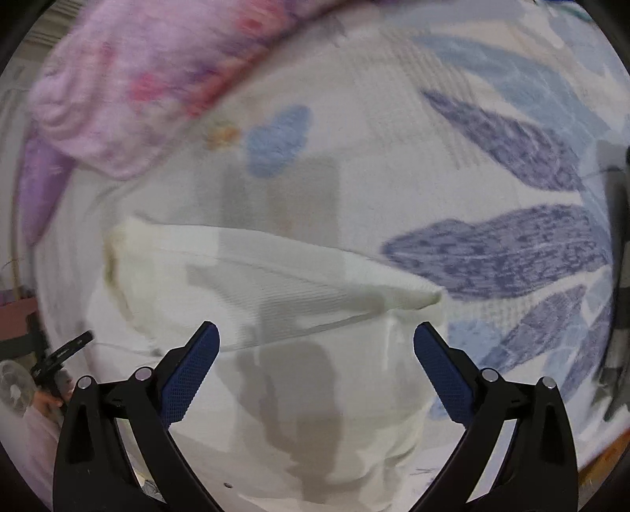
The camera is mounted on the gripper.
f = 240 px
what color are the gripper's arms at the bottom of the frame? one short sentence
The gripper's arms are black.

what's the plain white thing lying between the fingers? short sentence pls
It's a piece of white fabric, possibly a folded garment.

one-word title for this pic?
Laundry

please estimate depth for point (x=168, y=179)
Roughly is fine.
23 cm

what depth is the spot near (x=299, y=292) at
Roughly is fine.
19 cm

